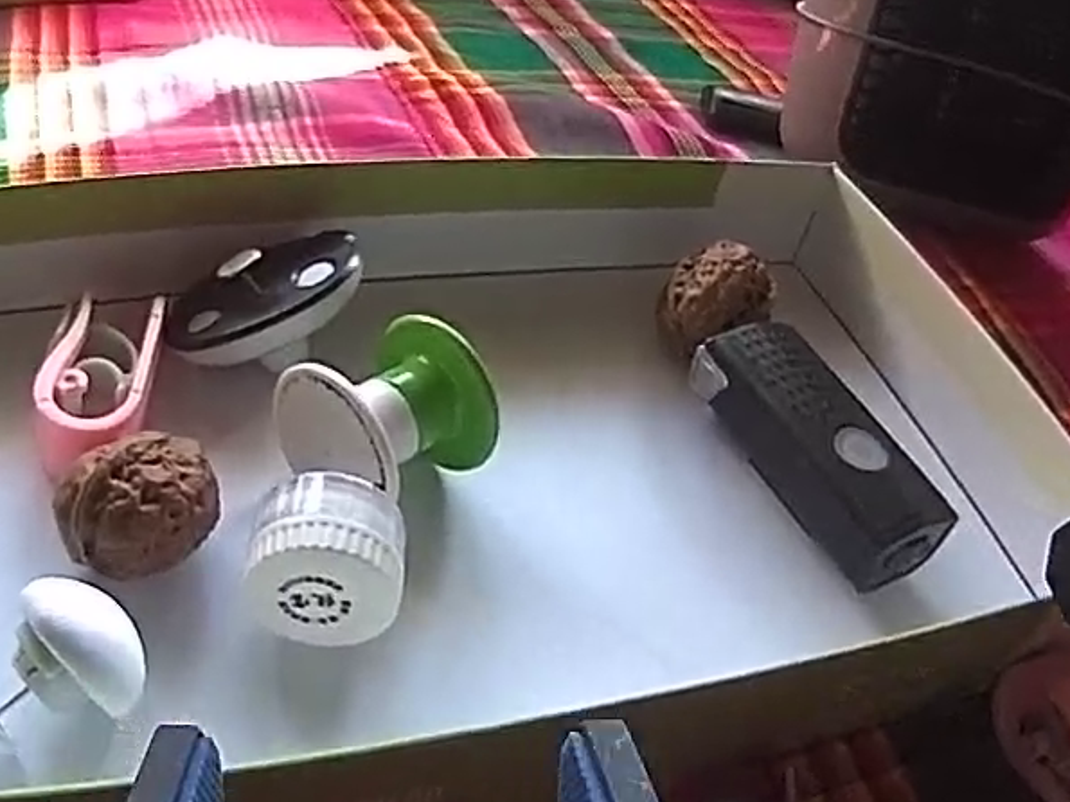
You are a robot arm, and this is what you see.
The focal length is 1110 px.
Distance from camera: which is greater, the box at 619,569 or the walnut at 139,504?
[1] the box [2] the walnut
1
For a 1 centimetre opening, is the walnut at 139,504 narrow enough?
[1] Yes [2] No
2
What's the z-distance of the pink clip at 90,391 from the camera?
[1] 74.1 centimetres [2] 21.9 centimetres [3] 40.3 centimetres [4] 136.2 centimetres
2
